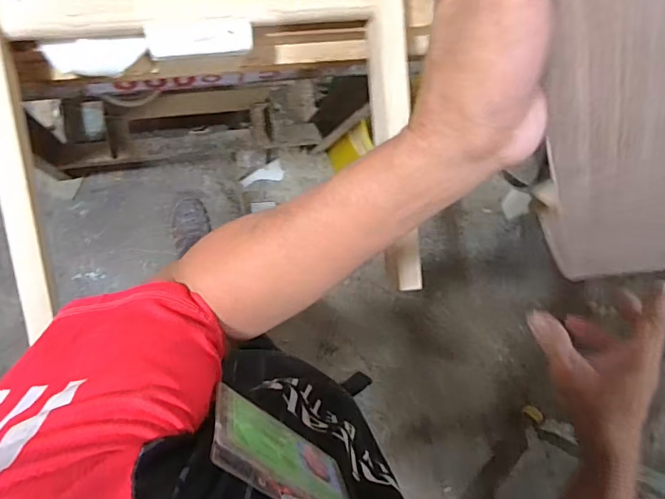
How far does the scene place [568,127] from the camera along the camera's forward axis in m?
0.28

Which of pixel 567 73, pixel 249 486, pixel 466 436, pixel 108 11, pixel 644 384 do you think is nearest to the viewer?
pixel 249 486

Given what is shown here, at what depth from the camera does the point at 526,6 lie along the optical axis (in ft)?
0.66

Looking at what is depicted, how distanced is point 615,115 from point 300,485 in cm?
26.3

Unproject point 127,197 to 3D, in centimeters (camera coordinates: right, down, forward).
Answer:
(-62.9, -15.7, 138.9)

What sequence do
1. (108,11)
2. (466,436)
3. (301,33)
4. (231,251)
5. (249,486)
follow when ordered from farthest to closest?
(466,436)
(301,33)
(108,11)
(231,251)
(249,486)

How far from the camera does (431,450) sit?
163.3 cm

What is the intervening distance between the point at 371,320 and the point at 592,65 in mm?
1371

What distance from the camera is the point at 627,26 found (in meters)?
0.24

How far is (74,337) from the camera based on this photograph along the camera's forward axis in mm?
280

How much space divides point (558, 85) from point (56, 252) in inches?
54.29

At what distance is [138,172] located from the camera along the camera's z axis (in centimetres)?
138.5

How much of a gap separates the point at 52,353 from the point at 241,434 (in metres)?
0.13

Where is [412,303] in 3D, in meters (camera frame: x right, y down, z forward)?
(0.257, 0.181, 1.642)

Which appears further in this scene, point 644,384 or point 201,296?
point 644,384

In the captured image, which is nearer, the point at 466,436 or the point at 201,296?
the point at 201,296

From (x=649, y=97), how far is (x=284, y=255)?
0.687 feet

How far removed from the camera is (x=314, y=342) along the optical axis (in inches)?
59.12

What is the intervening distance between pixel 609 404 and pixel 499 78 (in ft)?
1.17

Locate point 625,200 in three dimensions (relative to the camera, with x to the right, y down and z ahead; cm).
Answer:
(18.1, -3.1, 32.8)

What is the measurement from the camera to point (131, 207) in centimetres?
139.6

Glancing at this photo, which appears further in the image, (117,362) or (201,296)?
(201,296)

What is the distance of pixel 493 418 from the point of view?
1.71m
